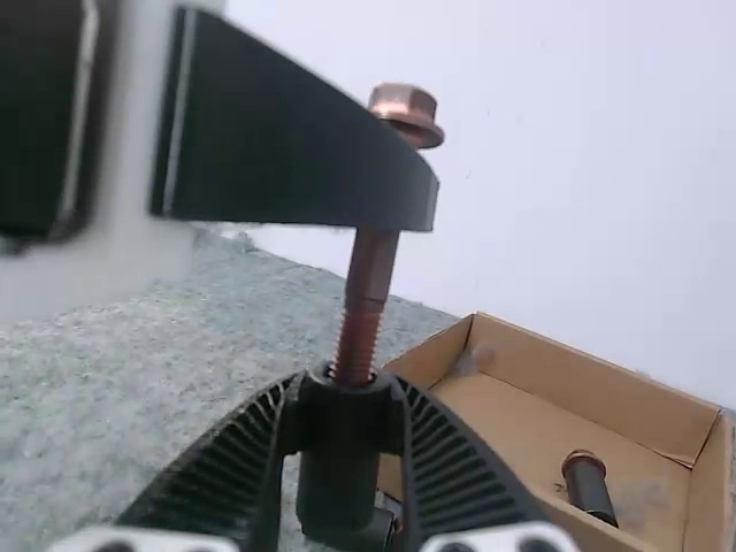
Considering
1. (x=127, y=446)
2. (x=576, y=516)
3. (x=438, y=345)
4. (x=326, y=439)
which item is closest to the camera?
(x=326, y=439)

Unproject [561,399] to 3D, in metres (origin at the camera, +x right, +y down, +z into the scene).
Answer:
(0.120, 0.081, 0.344)

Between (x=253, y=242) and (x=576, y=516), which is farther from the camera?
(x=253, y=242)

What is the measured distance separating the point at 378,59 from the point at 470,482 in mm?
446

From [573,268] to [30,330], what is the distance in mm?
398

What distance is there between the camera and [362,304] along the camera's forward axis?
0.108m

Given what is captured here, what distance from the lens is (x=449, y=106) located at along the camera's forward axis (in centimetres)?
44.9

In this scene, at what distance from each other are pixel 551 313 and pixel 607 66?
20.0 cm

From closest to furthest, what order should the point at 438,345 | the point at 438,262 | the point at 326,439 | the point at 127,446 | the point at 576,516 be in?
the point at 326,439 → the point at 576,516 → the point at 127,446 → the point at 438,345 → the point at 438,262

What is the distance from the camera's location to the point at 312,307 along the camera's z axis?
44.3 centimetres

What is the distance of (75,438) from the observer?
0.241m

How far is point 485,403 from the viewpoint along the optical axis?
1.094 ft

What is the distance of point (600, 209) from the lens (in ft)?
1.357

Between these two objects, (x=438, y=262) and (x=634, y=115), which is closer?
(x=634, y=115)

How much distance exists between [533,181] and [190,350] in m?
0.296

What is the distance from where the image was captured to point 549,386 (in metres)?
0.346

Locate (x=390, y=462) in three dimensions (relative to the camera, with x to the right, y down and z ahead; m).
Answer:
(0.005, 0.085, 0.236)

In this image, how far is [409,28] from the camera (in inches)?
17.72

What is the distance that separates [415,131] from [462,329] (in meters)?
0.259

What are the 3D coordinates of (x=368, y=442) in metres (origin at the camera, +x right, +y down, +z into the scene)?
(-0.002, 0.037, 0.117)

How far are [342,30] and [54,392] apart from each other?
0.379 m

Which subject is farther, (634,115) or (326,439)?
(634,115)

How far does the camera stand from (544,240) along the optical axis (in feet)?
1.437
